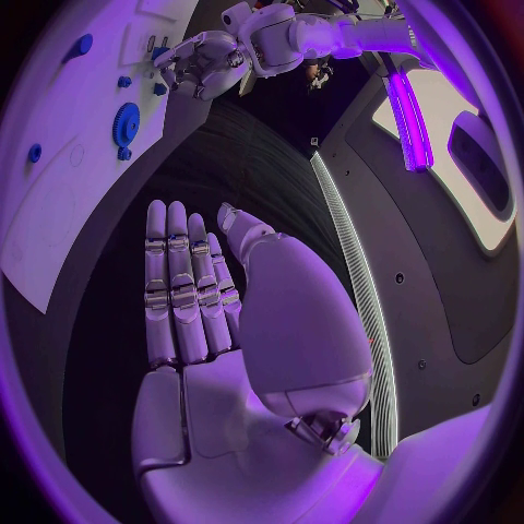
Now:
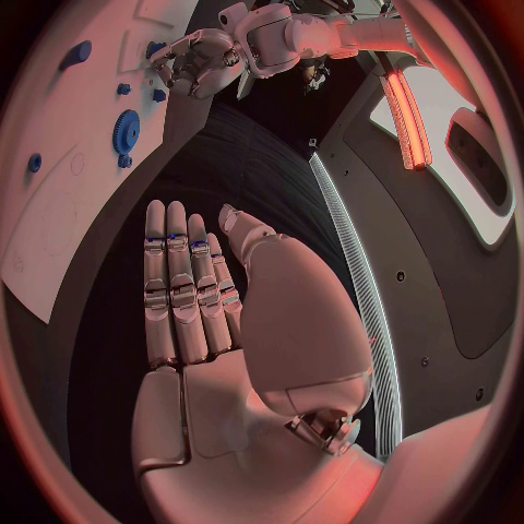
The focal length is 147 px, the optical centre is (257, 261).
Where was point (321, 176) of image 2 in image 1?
[322, 175]
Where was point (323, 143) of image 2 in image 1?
[325, 142]
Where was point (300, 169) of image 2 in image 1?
[301, 168]
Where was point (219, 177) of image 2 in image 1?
[220, 173]
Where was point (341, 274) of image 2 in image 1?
[340, 274]
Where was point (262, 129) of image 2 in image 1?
[264, 126]
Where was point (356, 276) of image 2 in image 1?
[355, 277]
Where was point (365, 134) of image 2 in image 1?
[367, 135]
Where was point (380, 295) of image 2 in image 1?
[379, 296]
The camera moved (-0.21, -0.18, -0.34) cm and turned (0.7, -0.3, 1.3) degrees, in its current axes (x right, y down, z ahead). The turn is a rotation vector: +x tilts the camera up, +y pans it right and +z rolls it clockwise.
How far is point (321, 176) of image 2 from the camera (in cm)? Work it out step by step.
In image 1: (322, 175)
Lens distortion: too large to triangulate
Estimated depth: about 214.6 cm
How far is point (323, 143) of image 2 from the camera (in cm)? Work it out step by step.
In image 1: (325, 142)
Lens distortion: too large to triangulate
Estimated depth: about 232.7 cm
